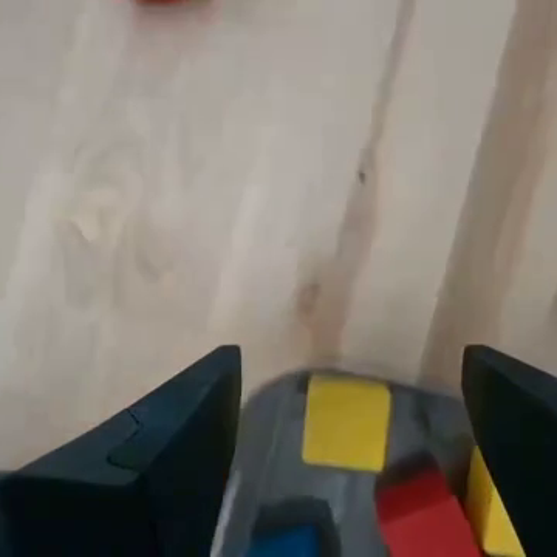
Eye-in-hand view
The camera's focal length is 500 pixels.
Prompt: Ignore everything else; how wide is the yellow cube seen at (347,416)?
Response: 3.0 cm

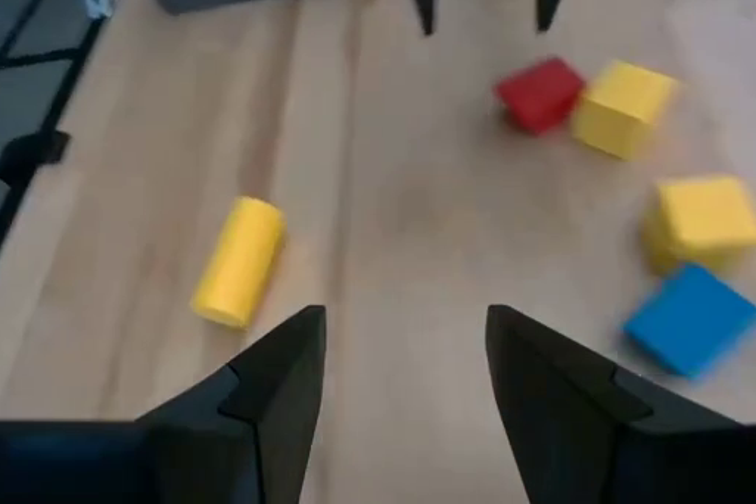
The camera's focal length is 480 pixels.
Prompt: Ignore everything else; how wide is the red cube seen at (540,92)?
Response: 4.0 cm

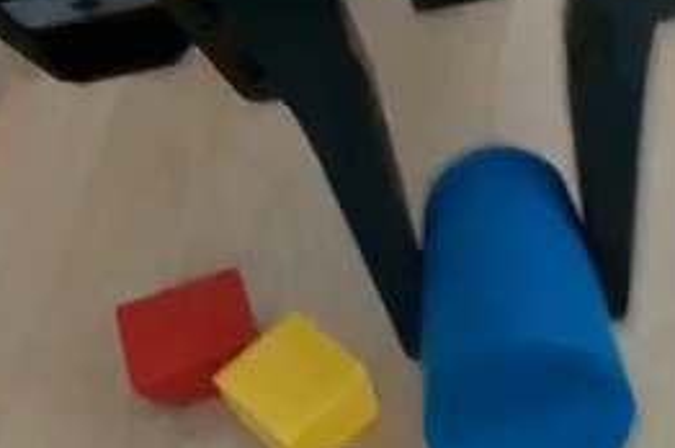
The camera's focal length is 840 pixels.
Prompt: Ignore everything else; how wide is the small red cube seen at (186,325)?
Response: 3.8 cm

